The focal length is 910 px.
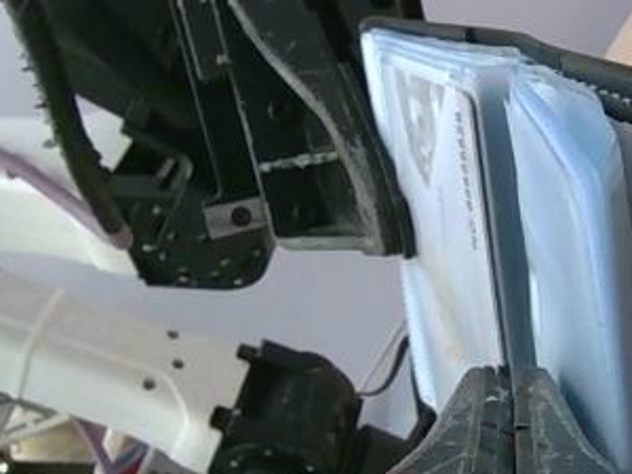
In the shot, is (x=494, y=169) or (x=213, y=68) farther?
(x=213, y=68)

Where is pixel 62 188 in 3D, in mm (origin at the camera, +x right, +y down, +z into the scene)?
(-103, -20, 422)

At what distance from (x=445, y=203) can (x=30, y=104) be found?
697mm

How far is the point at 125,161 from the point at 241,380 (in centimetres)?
18.3

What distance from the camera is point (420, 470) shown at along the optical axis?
0.097 m

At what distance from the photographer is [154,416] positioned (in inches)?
21.02

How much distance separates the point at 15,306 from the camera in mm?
541

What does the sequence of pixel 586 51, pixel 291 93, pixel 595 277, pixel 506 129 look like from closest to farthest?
pixel 595 277 → pixel 506 129 → pixel 291 93 → pixel 586 51

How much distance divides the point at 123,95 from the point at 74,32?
29 millimetres

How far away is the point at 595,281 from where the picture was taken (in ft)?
0.372

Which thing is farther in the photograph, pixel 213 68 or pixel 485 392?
pixel 213 68

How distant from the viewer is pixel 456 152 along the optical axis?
0.510ft

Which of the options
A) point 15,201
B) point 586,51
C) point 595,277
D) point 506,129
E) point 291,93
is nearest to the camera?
point 595,277

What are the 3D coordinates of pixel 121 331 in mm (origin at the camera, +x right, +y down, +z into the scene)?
(-104, 53, 548)

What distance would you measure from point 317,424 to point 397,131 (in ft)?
1.207

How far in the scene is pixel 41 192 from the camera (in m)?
0.427

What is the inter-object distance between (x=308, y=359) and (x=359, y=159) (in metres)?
0.365

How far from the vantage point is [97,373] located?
0.532 metres

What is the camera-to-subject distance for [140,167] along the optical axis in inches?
16.00

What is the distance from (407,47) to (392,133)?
0.024 metres

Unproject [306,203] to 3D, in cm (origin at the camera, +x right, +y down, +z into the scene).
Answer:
(-0.1, -0.9, 25.9)

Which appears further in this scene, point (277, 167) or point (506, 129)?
point (277, 167)

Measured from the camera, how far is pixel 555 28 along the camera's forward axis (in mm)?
727
